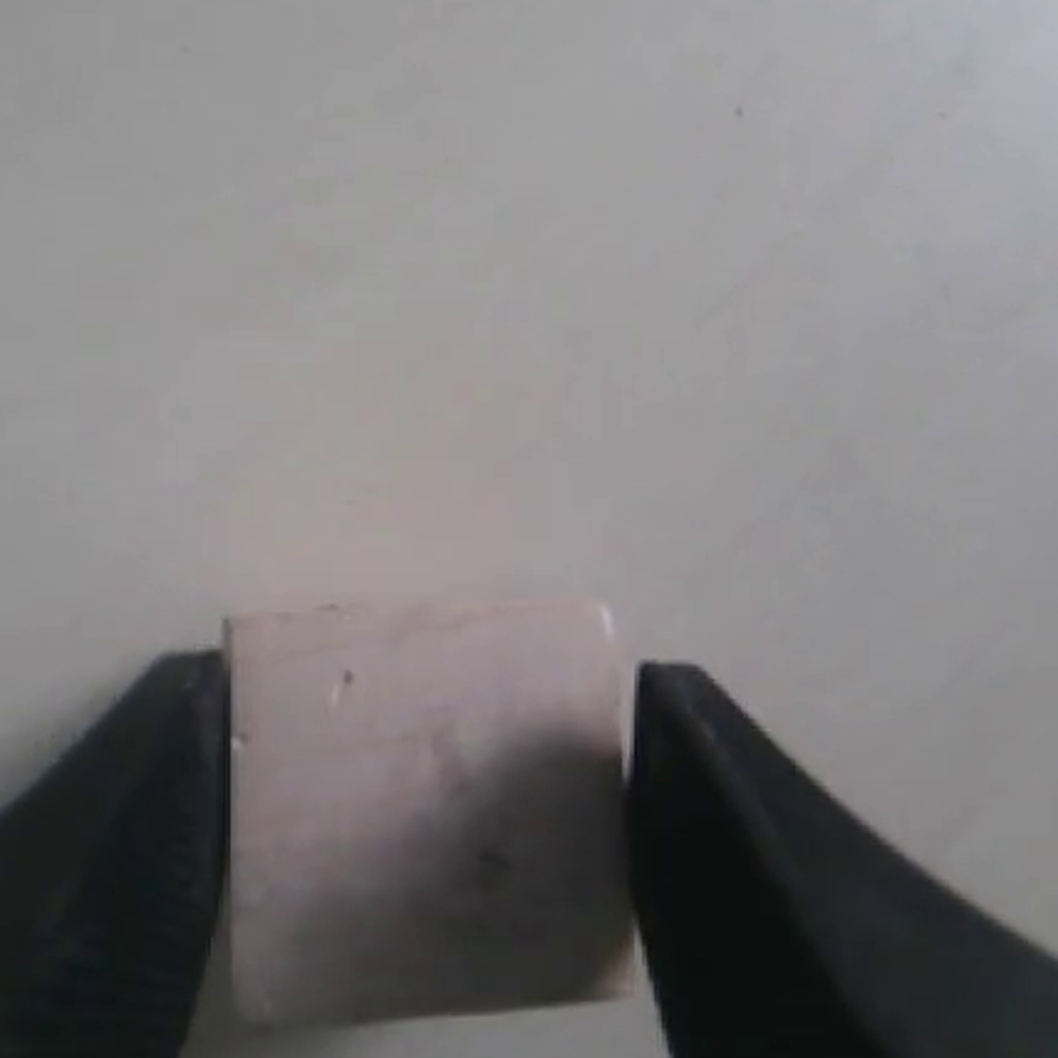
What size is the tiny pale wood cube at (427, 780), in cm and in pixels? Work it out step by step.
Real span ~ 3.5 cm
Edge pixels: (424, 605), (432, 1011)
Span in pixels = sqrt((432 - 424)**2 + (1011 - 605)**2) = 406 px
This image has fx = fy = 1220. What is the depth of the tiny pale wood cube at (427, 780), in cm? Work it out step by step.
Distance from the camera = focal length * real span / span in pixels = 1220 * 3.5 / 406 = 10.5 cm
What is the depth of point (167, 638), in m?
0.16
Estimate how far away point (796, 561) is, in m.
0.18
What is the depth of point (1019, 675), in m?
0.19
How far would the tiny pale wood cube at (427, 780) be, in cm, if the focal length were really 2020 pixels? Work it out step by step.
Distance from the camera = focal length * real span / span in pixels = 2020 * 3.5 / 406 = 17.4 cm
